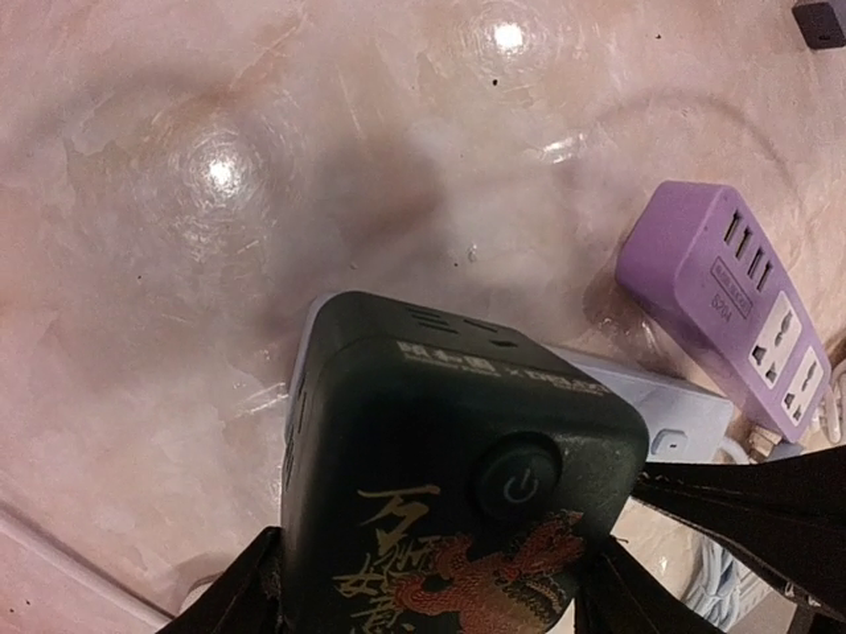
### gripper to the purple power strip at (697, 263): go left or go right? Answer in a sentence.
In this image, the purple power strip at (697, 263) sits on the gripper's right.

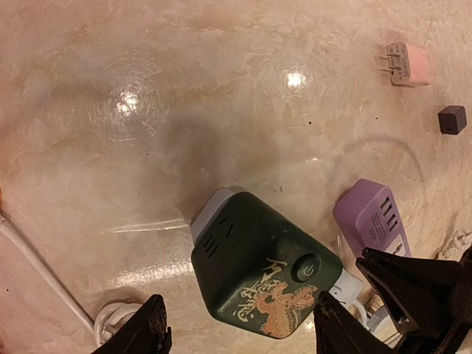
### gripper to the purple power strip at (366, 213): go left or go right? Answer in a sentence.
In this image, the purple power strip at (366, 213) sits on the gripper's right.

